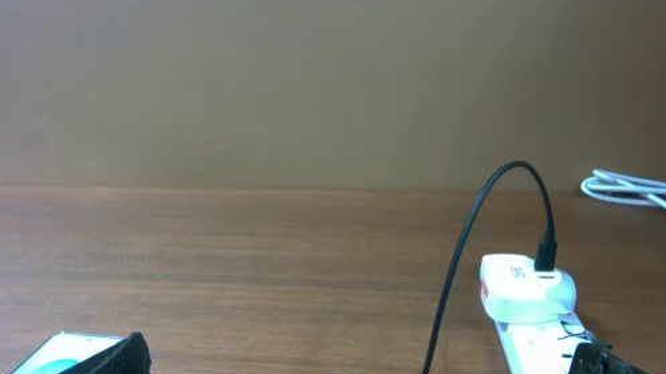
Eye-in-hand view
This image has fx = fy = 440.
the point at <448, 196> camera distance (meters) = 0.619
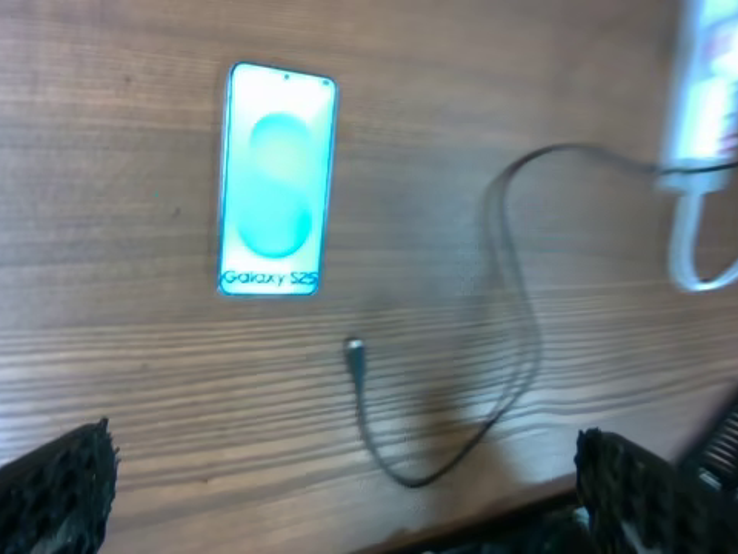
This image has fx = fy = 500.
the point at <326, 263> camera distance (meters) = 0.359
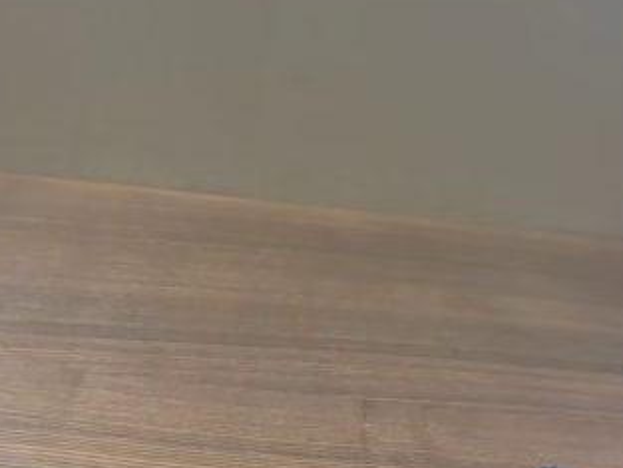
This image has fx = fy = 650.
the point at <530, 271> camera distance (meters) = 0.585
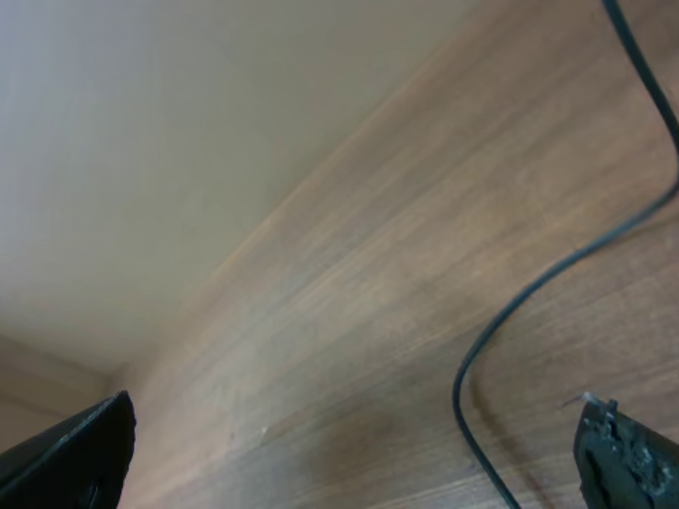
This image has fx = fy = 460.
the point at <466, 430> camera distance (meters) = 0.245
